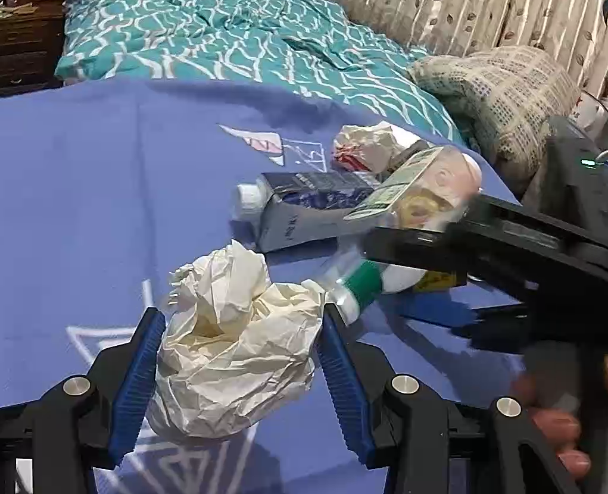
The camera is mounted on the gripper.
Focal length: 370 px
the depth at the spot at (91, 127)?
333 millimeters
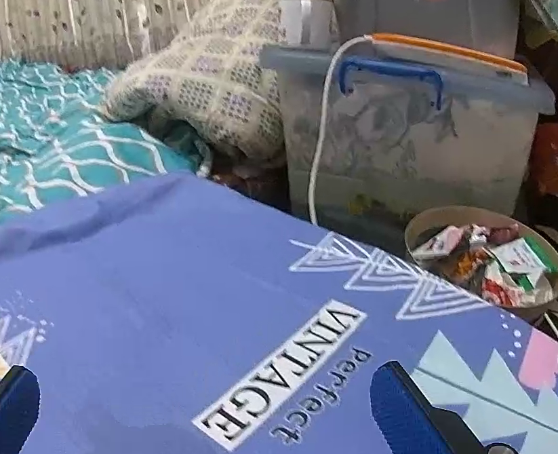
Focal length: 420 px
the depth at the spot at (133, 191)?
566 millimeters
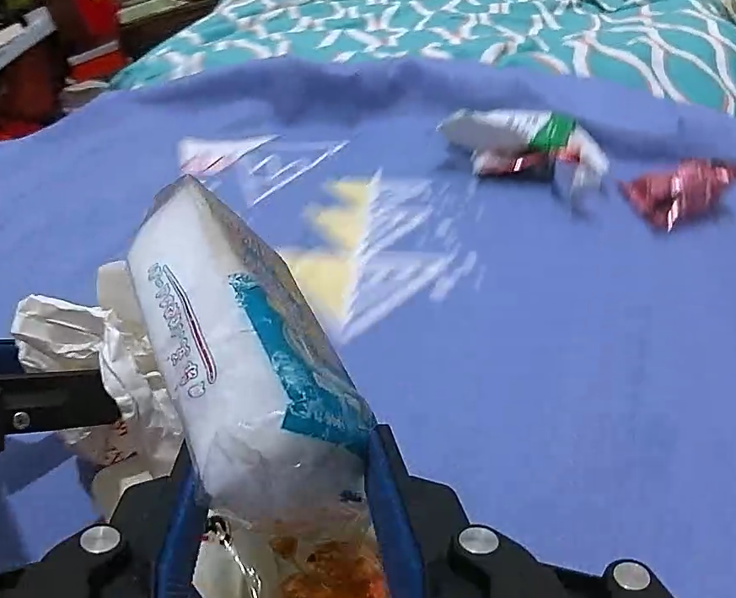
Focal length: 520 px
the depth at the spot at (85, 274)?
278 millimeters
